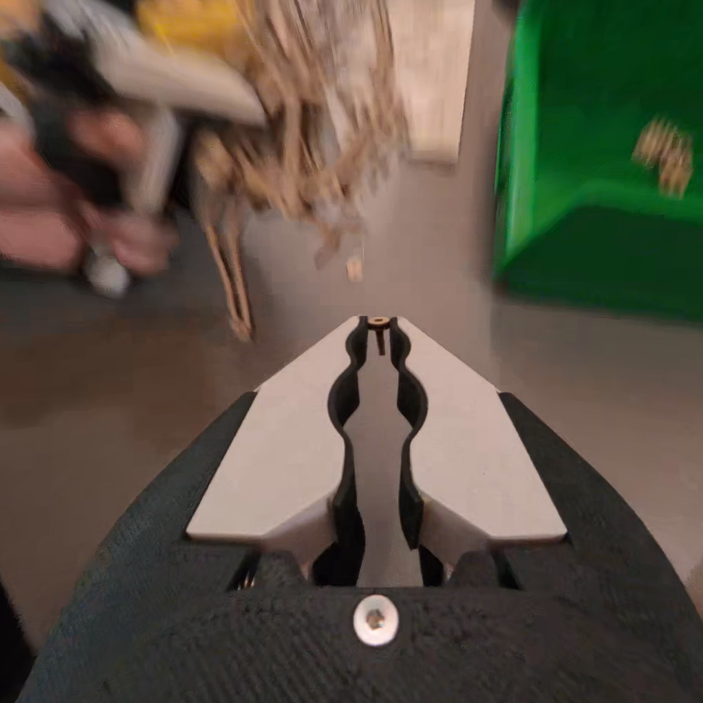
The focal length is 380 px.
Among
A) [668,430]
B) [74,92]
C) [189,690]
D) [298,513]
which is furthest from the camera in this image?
[668,430]

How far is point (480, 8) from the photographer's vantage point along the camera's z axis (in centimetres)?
34.2

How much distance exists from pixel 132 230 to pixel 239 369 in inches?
3.58

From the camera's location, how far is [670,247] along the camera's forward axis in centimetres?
16.4

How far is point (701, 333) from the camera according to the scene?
0.231m

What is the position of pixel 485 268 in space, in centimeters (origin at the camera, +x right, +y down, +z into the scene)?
(9.2, -5.6, 25.4)

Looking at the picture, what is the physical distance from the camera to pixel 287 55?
0.129m

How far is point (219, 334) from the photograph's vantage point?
24.6 cm

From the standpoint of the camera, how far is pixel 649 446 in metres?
0.209

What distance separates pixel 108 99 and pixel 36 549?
21.6cm

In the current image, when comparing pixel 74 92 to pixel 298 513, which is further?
pixel 74 92

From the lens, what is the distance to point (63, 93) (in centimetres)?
16.8

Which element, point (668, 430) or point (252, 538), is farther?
point (668, 430)

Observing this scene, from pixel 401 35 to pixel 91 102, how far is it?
26.5 cm

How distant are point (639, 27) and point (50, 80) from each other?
0.350 meters

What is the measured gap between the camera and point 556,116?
11.63 inches

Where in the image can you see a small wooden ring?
(377,321)

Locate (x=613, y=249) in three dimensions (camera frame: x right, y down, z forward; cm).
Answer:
(12.6, -4.8, 17.4)
